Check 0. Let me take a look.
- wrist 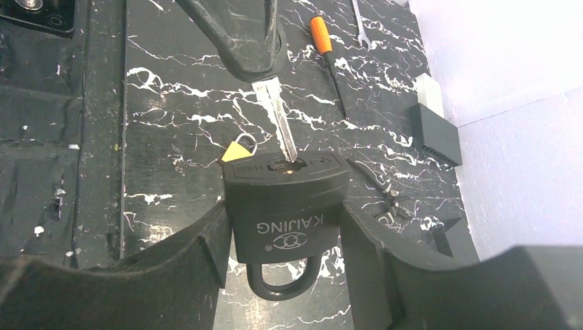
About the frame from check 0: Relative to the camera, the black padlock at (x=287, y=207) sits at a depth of 12.6 cm.
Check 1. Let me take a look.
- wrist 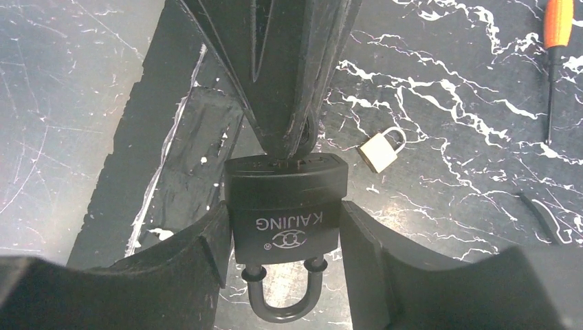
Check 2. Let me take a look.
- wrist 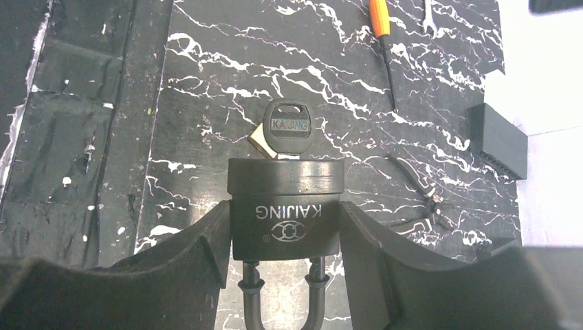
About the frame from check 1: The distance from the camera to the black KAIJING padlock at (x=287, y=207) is 13.2 cm.
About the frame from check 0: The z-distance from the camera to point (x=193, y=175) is 32.9 cm.
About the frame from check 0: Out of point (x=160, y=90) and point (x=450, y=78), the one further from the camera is point (x=450, y=78).
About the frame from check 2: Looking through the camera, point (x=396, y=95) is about 47.7 cm away.
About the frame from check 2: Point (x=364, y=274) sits 9.8 cm from the camera.
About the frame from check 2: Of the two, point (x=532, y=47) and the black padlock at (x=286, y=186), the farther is point (x=532, y=47).
